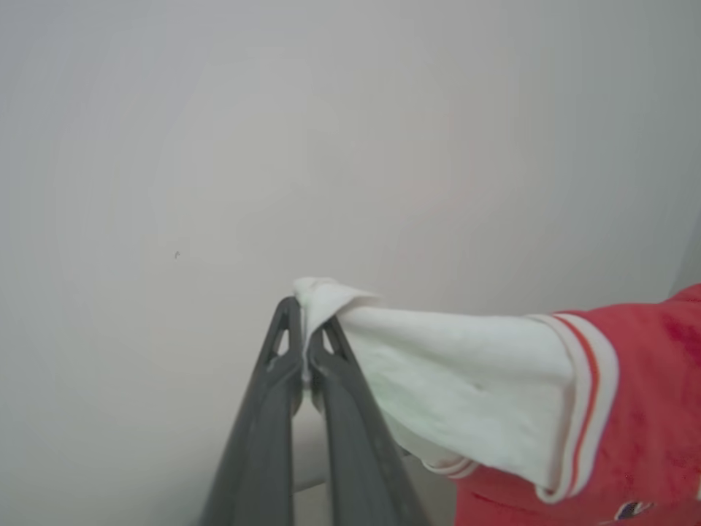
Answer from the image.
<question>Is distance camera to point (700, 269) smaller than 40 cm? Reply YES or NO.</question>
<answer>NO</answer>
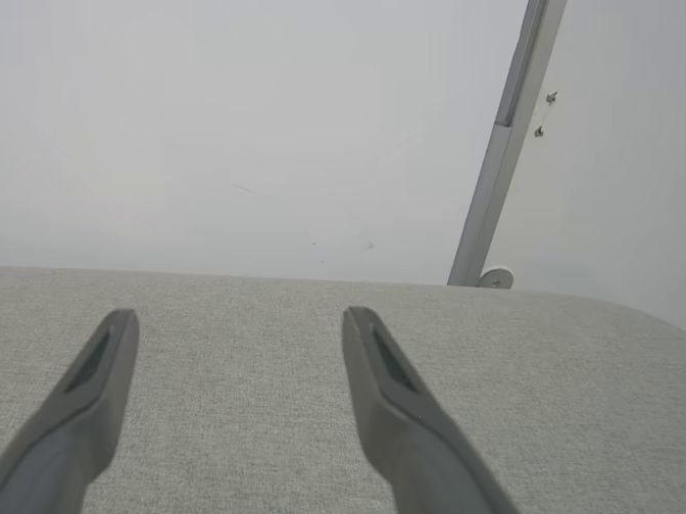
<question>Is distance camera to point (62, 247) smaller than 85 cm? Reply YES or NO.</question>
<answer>YES</answer>
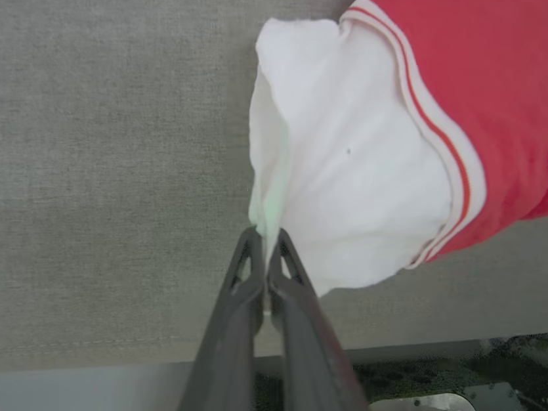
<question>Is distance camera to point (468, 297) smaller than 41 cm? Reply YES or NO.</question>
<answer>YES</answer>
